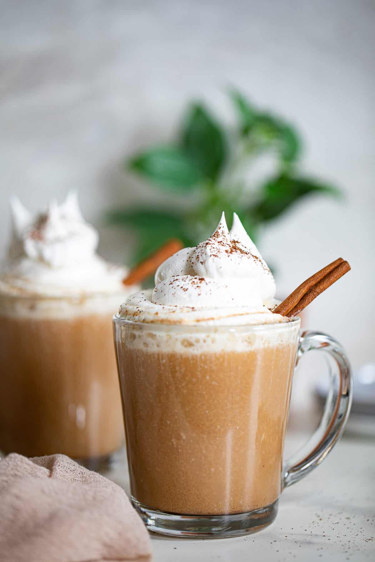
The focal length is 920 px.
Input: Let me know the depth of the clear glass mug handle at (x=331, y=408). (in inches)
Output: 18.7 inches or so.
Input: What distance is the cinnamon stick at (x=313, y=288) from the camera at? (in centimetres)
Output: It's 45.4 centimetres away.
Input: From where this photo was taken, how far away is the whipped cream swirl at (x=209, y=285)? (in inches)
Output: 16.7 inches.
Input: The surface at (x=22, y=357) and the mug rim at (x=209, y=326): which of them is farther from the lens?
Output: the surface at (x=22, y=357)
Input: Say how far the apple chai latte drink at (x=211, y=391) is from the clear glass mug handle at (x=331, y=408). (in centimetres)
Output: roughly 8.8 centimetres
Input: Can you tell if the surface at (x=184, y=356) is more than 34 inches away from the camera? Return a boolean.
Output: false
